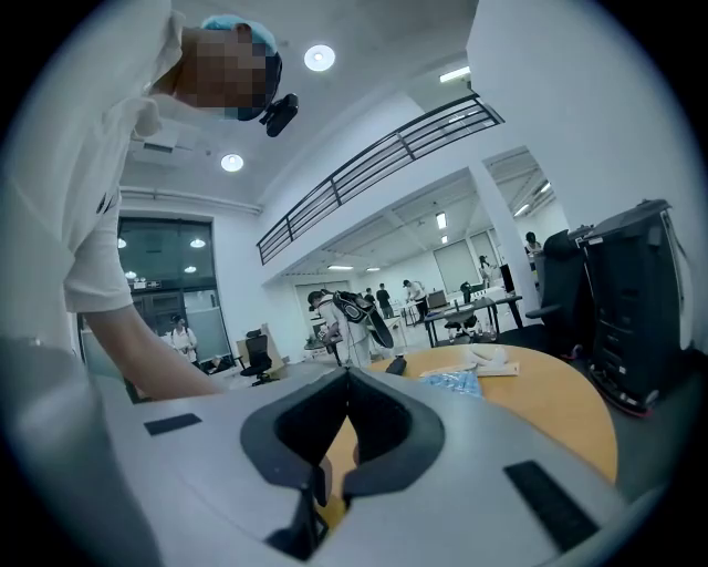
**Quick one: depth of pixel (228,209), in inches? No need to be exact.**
163 inches

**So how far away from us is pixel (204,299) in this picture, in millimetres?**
3335 millimetres

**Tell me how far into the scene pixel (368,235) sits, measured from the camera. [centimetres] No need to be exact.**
379 centimetres

